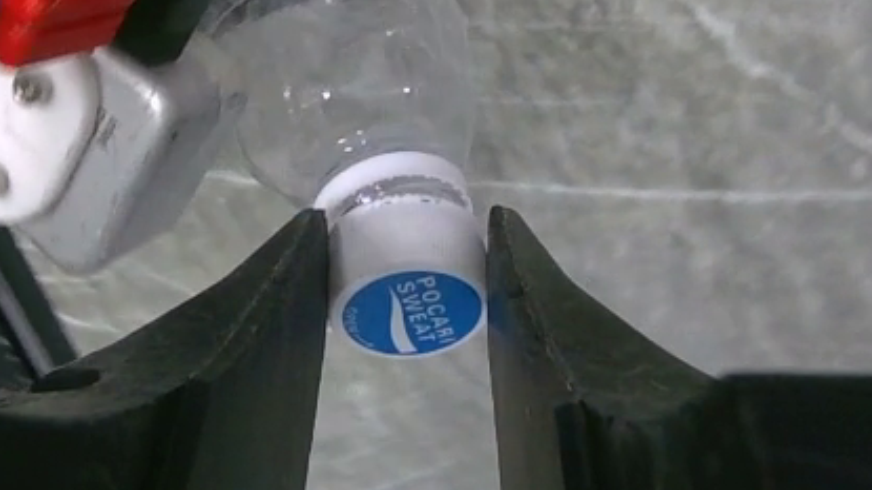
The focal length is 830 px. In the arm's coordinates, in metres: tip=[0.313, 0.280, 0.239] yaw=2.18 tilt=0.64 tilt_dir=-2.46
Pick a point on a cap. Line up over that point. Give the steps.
Cap: at (406, 240)
Going straight down, the gripper lands at: (404, 228)
Error right in the picture ≈ 0.002 m
Error up in the picture ≈ 0.001 m
Picture right, in the arm's axes = (cos(yaw), sin(yaw)) = (cos(2.18), sin(2.18)) = (-0.572, 0.820)
Picture up, in the arm's axes = (-sin(yaw), cos(yaw)) = (-0.820, -0.572)
Move = error right × picture right + error up × picture up = 0.002 × (-0.572, 0.820) + 0.001 × (-0.820, -0.572) = (-0.002, 0.001) m
Target = tip + move = (0.313, 0.280) + (-0.002, 0.001) = (0.311, 0.281) m
Distance to move = √((-0.002)² + 0.001²) = 0.002 m
Lined up already (within 0.02 m)? 0.002 < 0.02, so yes
